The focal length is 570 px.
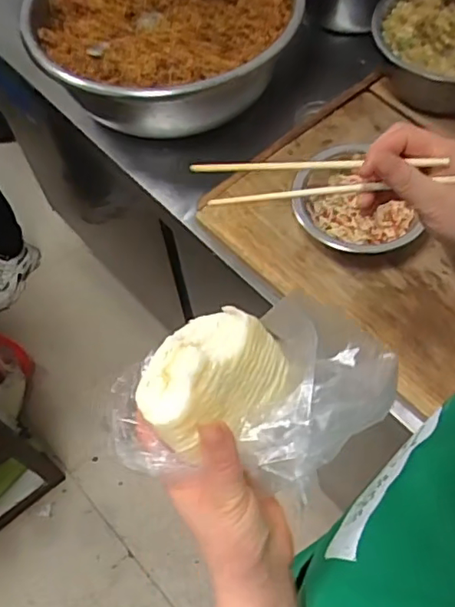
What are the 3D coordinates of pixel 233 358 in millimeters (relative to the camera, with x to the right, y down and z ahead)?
(3, 30, 312)

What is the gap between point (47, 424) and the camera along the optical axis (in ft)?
5.079

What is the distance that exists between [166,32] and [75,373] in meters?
0.985

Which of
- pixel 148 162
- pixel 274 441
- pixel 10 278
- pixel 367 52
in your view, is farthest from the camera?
pixel 10 278

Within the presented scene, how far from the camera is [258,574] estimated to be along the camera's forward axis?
12.08 inches

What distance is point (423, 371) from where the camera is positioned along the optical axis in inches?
27.50

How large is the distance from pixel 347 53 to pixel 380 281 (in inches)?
20.56

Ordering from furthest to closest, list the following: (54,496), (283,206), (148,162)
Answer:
(54,496) → (148,162) → (283,206)

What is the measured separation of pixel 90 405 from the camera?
5.287 feet

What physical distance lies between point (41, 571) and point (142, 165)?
38.80 inches

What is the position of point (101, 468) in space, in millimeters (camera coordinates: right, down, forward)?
(-327, 430, 1473)

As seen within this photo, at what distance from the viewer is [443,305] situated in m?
0.744

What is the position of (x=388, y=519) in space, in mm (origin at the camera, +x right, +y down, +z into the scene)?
(87, 117, 300)

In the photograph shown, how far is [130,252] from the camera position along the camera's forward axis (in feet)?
4.111

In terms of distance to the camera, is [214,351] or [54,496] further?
[54,496]

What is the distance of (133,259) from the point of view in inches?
49.12

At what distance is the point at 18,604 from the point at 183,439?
4.127 feet

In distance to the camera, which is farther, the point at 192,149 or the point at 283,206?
the point at 192,149

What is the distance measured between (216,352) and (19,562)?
1286 mm

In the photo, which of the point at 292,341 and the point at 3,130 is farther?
the point at 3,130

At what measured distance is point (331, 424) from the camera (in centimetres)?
31.5

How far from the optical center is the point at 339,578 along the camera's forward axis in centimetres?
29.6

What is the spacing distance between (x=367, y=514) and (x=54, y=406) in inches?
54.97
